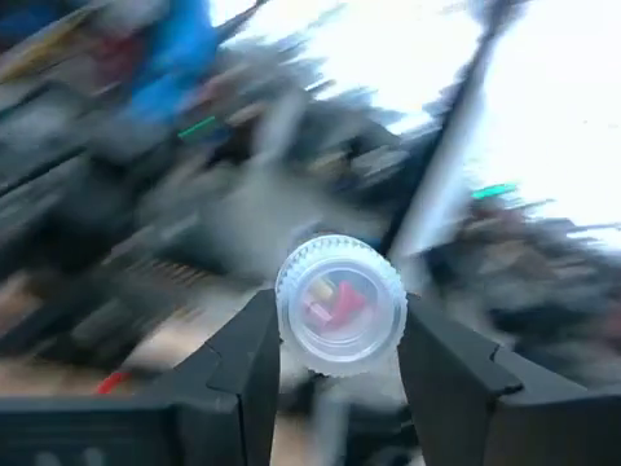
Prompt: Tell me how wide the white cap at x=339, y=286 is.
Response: roughly 3 centimeters

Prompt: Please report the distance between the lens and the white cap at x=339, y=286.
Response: roughly 10 centimeters

